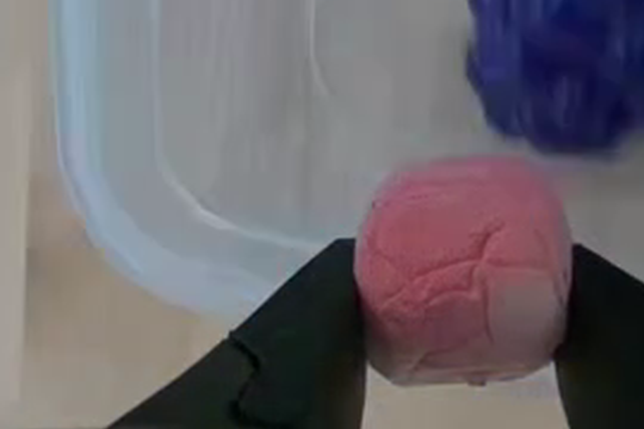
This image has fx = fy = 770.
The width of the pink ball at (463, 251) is 2.5 cm.
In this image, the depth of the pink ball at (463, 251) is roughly 8.8 cm.
